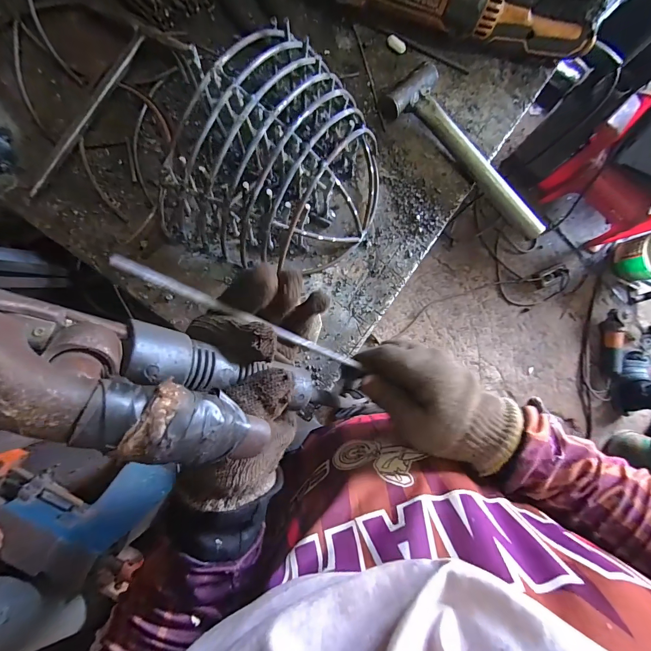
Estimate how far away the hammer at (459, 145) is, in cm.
42.3
